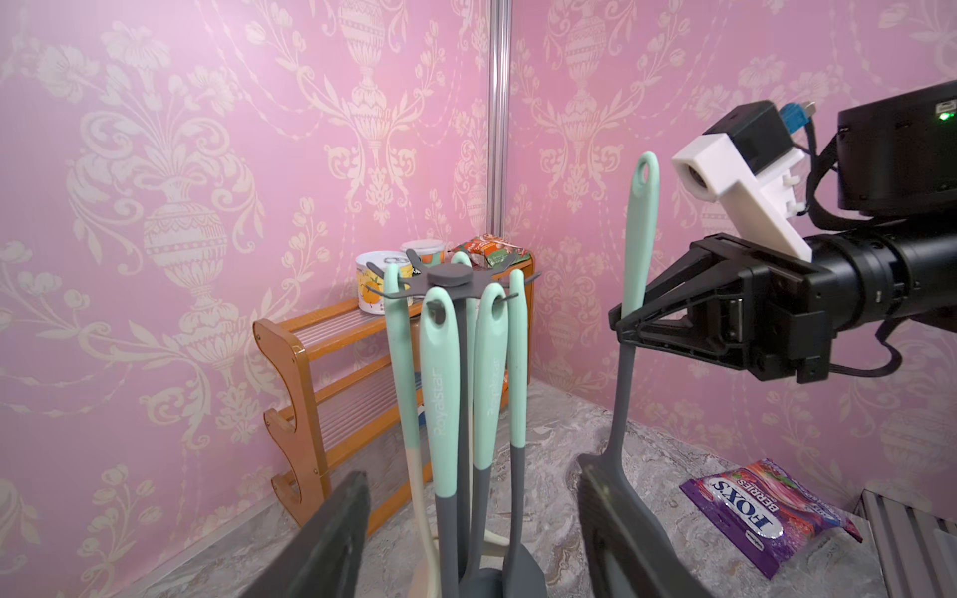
Determine the left-right offset of the spatula located at (x=637, y=233) from the fingertips. Answer in centimeters. Leave out the unit. Count left as positive. -10.3
From the wrist camera, does the star-shaped crown located at (x=449, y=275) show up left or right of the gripper? left
Project the fingertip-to-spatula located at (x=637, y=233) vector onto the approach axis: how long is it, in centimeters? Leave out the unit. 14.4
In the hand cam, gripper up or down to aim squarely at the spatula located at (x=637, y=233)? up
How far forward until the jaws are level with the star-shaped crown located at (x=449, y=275), in centimeters? Leave out the unit. 10.4
